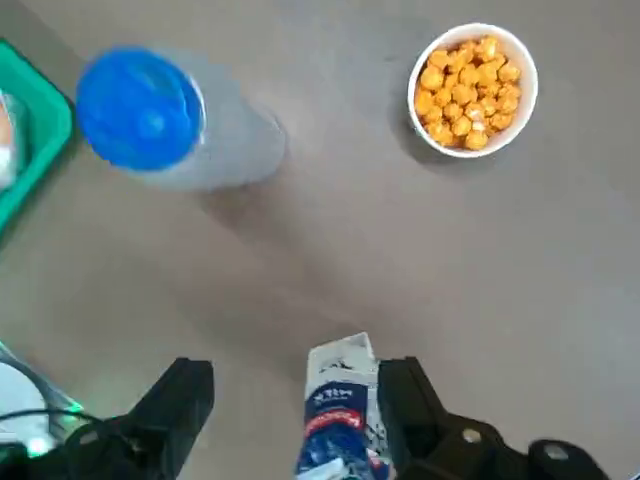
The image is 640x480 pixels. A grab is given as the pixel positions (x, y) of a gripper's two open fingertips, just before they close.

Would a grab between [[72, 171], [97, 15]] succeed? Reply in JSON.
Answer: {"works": false, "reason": "slips"}

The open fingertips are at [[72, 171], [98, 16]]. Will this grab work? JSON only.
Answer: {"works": false, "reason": "slips"}

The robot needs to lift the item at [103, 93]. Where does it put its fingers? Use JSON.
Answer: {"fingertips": [[151, 195], [183, 40]]}

